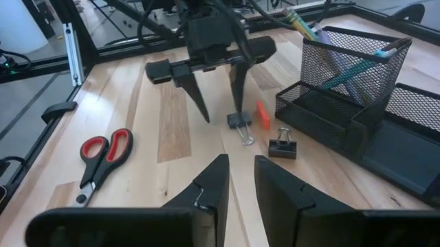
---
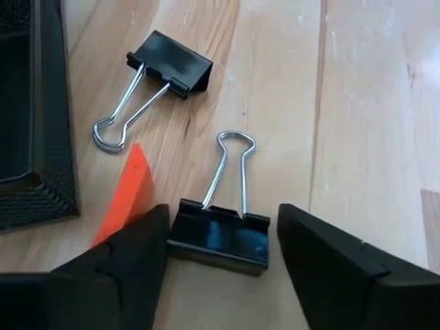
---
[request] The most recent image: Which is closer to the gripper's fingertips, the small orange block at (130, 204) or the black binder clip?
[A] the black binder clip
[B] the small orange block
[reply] A
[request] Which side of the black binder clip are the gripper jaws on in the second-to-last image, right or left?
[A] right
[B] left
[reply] B
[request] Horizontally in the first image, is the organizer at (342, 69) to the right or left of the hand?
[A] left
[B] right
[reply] B
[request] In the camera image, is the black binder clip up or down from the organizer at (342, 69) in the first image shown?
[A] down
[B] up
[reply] A
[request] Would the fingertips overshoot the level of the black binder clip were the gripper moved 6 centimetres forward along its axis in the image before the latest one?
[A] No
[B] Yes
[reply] A
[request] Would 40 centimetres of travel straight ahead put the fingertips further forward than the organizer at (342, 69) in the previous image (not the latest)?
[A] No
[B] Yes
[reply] B
